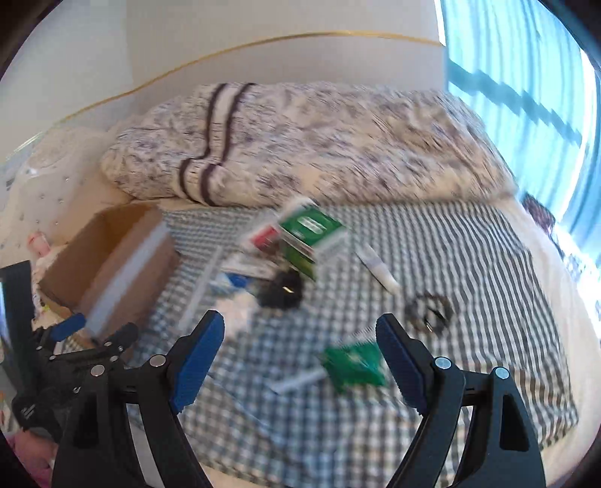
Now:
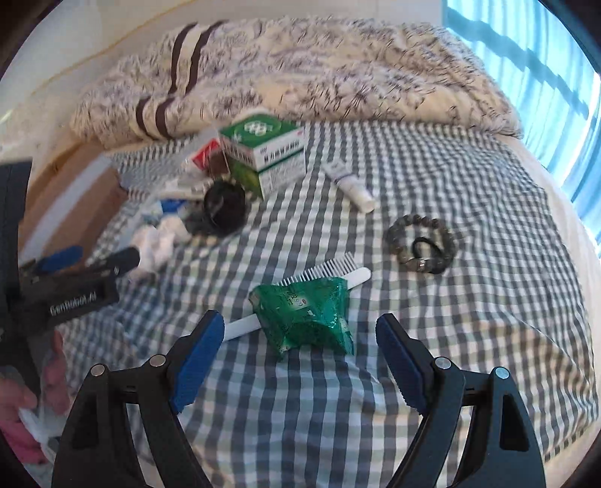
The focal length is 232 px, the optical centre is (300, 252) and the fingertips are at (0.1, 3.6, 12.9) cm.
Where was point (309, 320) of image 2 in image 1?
[361, 368]
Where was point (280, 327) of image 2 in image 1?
[342, 374]
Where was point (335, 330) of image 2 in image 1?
[376, 374]
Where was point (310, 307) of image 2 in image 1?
[360, 359]
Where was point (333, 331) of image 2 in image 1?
[375, 375]
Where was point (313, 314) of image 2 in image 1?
[362, 364]
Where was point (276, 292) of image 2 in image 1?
[339, 352]
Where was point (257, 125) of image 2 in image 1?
[309, 221]
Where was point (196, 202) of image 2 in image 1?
[260, 279]
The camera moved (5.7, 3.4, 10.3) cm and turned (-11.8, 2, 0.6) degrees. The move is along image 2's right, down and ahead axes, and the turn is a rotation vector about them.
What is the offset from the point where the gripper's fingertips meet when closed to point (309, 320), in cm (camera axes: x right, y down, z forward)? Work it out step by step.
In image 1: (361, 368)
Lens distortion: too large to triangulate
Depth by eye ≈ 16.0 cm
Right of the camera ≈ 0.6 cm
Down from the camera ≈ 4.9 cm
Offset = (right, down, depth) - fingertips = (0.6, 4.9, 16.0) - (0.1, 3.6, 12.9) = (0.5, 1.3, 3.1) cm
Would the fingertips close on that exact spot? no
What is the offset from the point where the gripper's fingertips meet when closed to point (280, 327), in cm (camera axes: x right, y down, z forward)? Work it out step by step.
In image 1: (342, 374)
Lens distortion: too large to triangulate
Depth by eye ≈ 16.4 cm
Right of the camera ≈ -1.5 cm
Down from the camera ≈ 5.5 cm
Offset = (right, down, depth) - fingertips = (-1.5, 5.5, 16.4) - (0.1, 3.6, 12.9) = (-1.6, 1.9, 3.5) cm
Would the fingertips close on that exact spot? no
